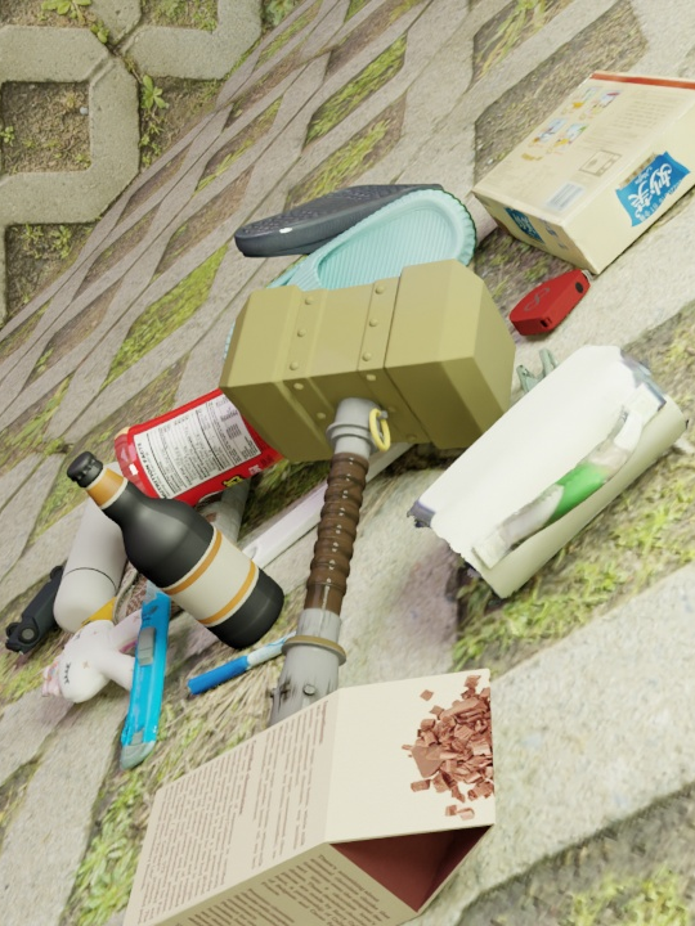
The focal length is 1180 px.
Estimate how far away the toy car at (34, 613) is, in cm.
115.2
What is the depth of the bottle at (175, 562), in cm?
84.0
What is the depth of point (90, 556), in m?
1.117
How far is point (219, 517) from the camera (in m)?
1.008
